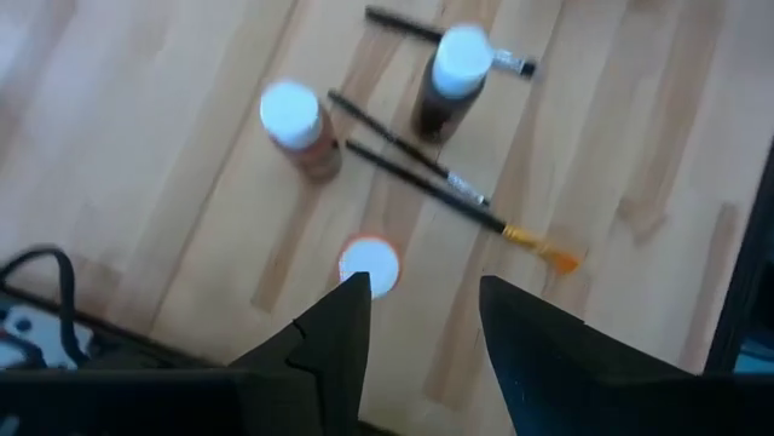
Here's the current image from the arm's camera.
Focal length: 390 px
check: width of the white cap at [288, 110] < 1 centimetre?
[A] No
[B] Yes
[A]
